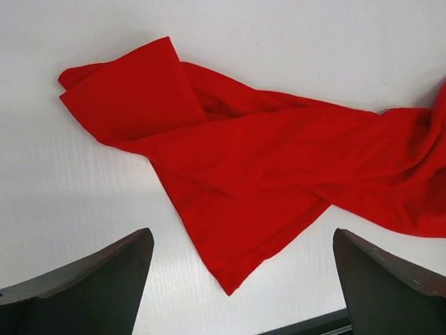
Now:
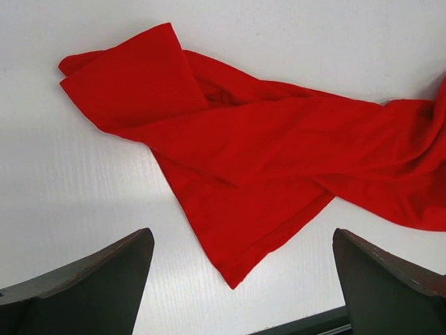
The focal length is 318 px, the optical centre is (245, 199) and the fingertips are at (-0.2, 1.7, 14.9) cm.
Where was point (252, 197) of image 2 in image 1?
[249, 206]
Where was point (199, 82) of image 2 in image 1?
[196, 94]
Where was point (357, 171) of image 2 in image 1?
[353, 180]
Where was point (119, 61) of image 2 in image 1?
[118, 75]
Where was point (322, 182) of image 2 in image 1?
[318, 191]
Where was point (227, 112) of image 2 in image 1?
[225, 124]
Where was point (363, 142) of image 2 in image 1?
[359, 152]
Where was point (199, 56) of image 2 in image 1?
[197, 67]
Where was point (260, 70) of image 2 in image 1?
[257, 79]
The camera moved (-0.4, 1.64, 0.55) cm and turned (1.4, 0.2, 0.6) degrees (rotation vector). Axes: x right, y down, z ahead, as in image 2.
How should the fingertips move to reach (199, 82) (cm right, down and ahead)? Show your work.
Match in image 1: (196, 94)
Lens distortion: small
With the camera's turn undone = (196, 94) rotated by (-1.4, -0.2, -0.6) degrees = (194, 103)
Shift in y = 103 - 82 = 21 px
Pixels from centre = 103 - 199 = -96 px
Depth = (focal length · move down - pixels from centre · move ahead) / shift = (318 · 1.64 - (-96) · 0.55) / 21 = (521.52 - (-52.8)) / 21 = 574.32 / 21 = 27.3 cm
Right of the camera = (x - centre x) · depth / focal length = (199 - 245) · 27.3 / 318 = -3.9 cm
Down from the camera = (y - centre y) · depth / focal length = (82 - 199) · 27.3 / 318 = -10.0 cm
From the fingertips = (right, down, depth) - fingertips = (-3.9, -10.0, 27.3) - (-0.2, 1.7, 14.9) = (-3.7, -11.7, 12.4) cm
Would closing now pinch that exact spot? no
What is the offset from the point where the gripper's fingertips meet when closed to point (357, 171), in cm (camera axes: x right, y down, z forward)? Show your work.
Match in image 1: (353, 180)
Lens distortion: small
With the camera's turn undone = (353, 180) rotated by (-1.4, -0.2, -0.6) degrees = (351, 187)
Shift in y = 187 - 171 = 16 px
Pixels from centre = 187 - 199 = -12 px
Depth = (focal length · move down - pixels from centre · move ahead) / shift = (318 · 1.64 - (-12) · 0.55) / 16 = (521.52 - (-6.6)) / 16 = 528.12 / 16 = 33.0 cm
Right of the camera = (x - centre x) · depth / focal length = (357 - 245) · 33.0 / 318 = 11.6 cm
Down from the camera = (y - centre y) · depth / focal length = (171 - 199) · 33.0 / 318 = -2.9 cm
From the fingertips = (right, down, depth) - fingertips = (11.6, -2.9, 33.0) - (-0.2, 1.7, 14.9) = (11.8, -4.6, 18.1) cm
Would closing now pinch that exact spot? no
